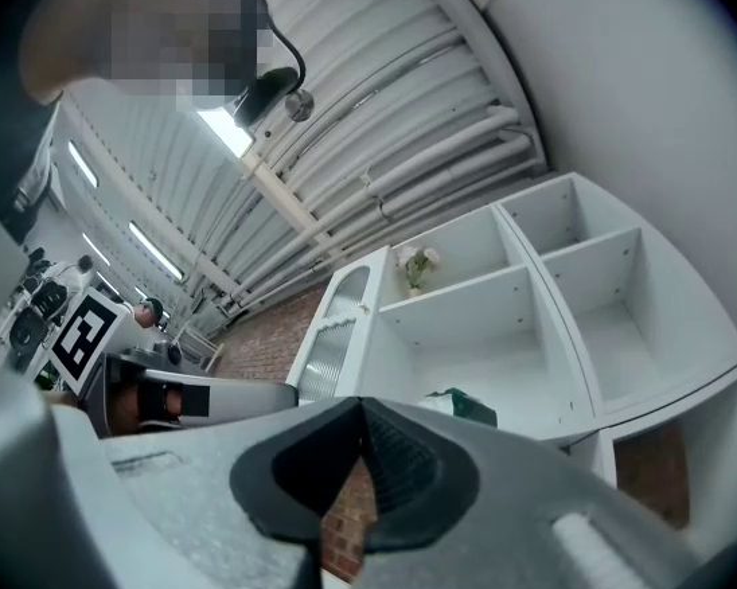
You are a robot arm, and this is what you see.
farther item, point (273,227) vs point (293,354): point (273,227)
point (210,264)/point (192,164) farther from lens: point (210,264)
nearer item, point (218,270) vs point (402,234): point (402,234)
point (428,141) camera distance: 131 centimeters
straight-line distance point (293,354) to point (192,164): 247 centimeters
